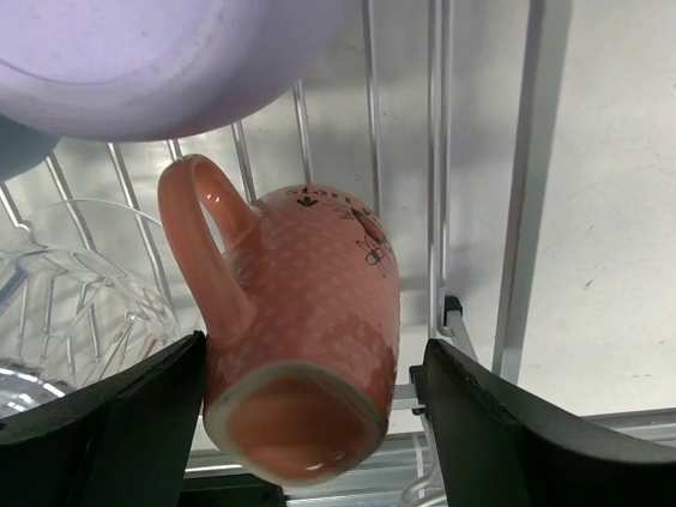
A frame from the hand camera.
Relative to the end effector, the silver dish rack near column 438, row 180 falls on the right.
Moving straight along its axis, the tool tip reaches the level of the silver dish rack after 10 centimetres.
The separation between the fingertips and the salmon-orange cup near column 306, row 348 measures 4 centimetres.
